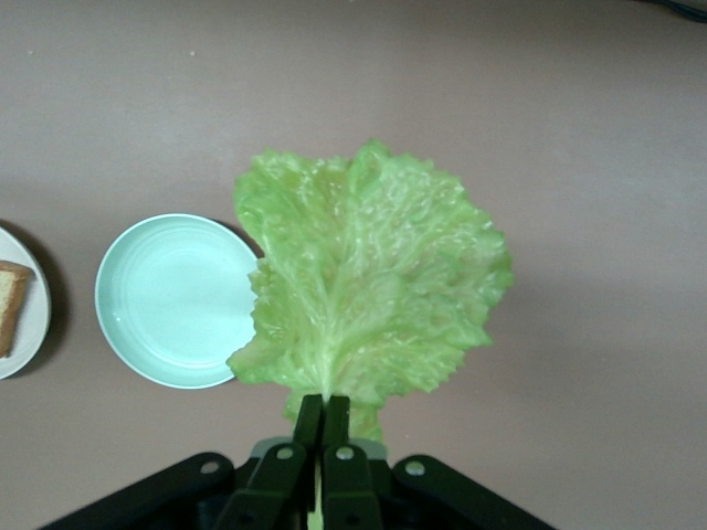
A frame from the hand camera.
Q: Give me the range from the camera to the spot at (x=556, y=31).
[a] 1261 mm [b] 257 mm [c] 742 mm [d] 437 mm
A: d
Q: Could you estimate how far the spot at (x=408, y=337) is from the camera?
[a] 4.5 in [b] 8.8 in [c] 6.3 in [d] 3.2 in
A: c
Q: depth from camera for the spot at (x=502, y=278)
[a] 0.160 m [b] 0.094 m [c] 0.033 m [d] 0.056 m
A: a
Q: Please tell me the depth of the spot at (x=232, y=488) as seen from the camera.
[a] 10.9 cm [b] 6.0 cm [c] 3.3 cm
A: a
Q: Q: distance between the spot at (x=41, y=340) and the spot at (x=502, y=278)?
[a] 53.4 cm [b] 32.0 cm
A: a
